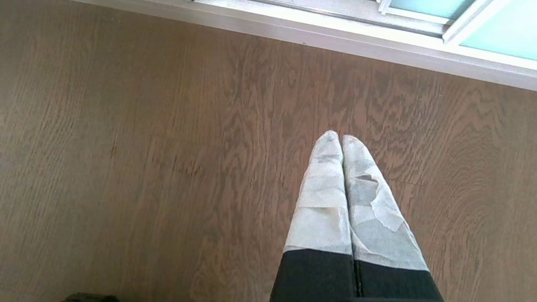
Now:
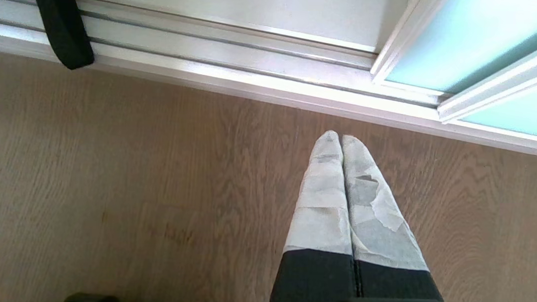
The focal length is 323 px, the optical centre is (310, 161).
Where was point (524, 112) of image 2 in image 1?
[529, 20]
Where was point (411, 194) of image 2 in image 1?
[416, 129]
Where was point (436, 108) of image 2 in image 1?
[441, 37]
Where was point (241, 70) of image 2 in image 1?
[250, 0]
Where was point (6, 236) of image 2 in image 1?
[17, 170]
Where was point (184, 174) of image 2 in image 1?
[193, 108]
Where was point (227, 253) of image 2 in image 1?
[236, 186]
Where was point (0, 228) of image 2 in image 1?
[12, 162]
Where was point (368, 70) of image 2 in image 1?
[374, 0]
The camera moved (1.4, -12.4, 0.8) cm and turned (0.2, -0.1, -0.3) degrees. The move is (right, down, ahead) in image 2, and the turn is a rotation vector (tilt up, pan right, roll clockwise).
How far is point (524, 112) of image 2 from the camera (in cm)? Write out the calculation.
In image 1: (529, 20)
Lens distortion: small
Corrected for the turn = (529, 20) rotated by (-0.2, 0.1, 0.3) degrees = (530, 22)
Shift in y = 22 - 112 = -90 px
Pixels from centre = 22 - 161 = -139 px
Depth = (focal length * move down - pixels from centre * move ahead) / shift = (323 * (-12.4) - (-139) * 0.8) / (-90) = (-4005.2 - (-111.2)) / (-90) = -3894 / (-90) = 43.3 cm
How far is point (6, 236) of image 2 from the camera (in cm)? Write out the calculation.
In image 1: (17, 170)
Lens distortion: too large to triangulate
Estimated depth: about 59.0 cm
